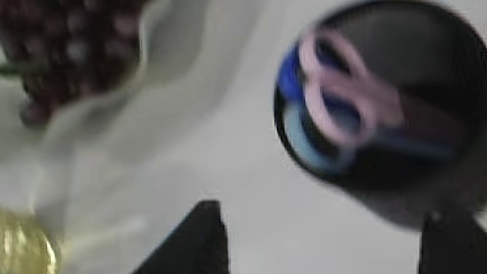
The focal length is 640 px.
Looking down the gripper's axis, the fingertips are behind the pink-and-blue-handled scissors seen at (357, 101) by 121 millimeters.
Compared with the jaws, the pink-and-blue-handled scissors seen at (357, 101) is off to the right.
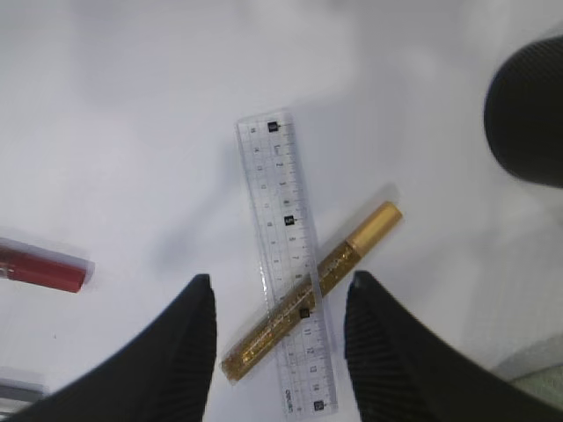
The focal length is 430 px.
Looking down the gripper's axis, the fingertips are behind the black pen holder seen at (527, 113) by 105 millimeters.
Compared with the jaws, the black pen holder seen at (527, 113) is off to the right.
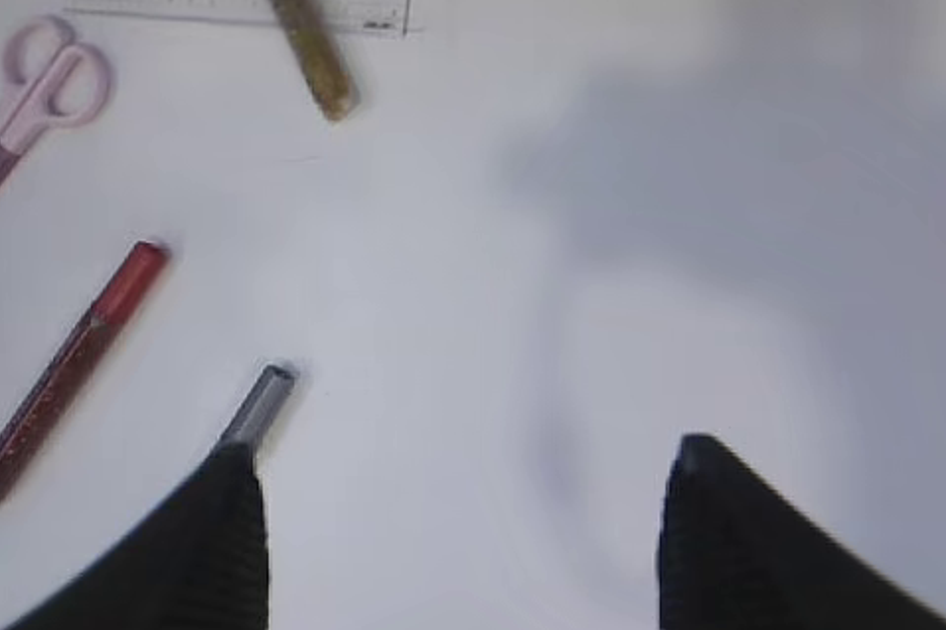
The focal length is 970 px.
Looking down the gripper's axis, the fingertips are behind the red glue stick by 229 millimeters.
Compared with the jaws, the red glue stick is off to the left.
